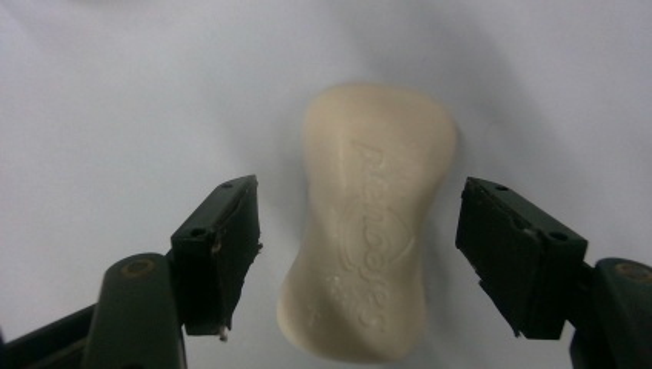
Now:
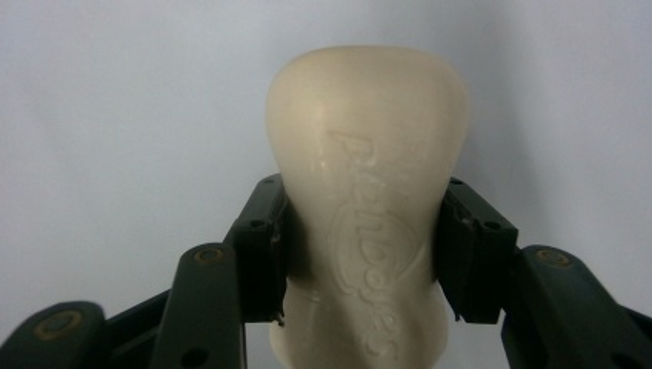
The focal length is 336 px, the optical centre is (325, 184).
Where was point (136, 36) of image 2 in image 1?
[33, 107]
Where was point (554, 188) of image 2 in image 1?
[546, 147]
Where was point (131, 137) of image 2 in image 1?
[55, 218]
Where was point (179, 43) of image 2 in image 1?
[81, 102]
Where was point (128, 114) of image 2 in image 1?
[46, 193]
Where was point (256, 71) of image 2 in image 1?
[171, 109]
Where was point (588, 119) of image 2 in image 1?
[558, 59]
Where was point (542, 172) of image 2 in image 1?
[526, 134]
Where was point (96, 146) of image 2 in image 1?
[19, 238]
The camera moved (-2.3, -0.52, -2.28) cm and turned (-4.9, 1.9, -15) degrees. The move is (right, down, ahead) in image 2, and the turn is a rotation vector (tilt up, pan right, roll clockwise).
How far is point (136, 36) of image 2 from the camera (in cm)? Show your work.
Same point in image 1: (33, 107)
Lens distortion: small
Corrected for the turn = (33, 107) rotated by (4.9, -1.9, 15) degrees = (38, -7)
Shift in x = 38 - 136 = -98 px
Pixels from centre = 38 - 325 = -287 px
Depth = (focal length * move right - pixels from centre * move ahead) / shift = (336 * (-2.3) - (-287) * (-2.28)) / (-98) = (-772.8 - 654.36) / (-98) = -1427.16 / (-98) = 14.6 cm
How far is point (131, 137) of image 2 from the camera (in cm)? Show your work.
Same point in image 1: (55, 218)
Lens distortion: small
Corrected for the turn = (55, 218) rotated by (4.9, -1.9, 15) degrees = (39, 115)
Shift in x = 39 - 131 = -92 px
Pixels from centre = 39 - 325 = -286 px
Depth = (focal length * move right - pixels from centre * move ahead) / shift = (336 * (-2.3) - (-286) * (-2.28)) / (-92) = (-772.8 - 652.08) / (-92) = -1424.88 / (-92) = 15.5 cm
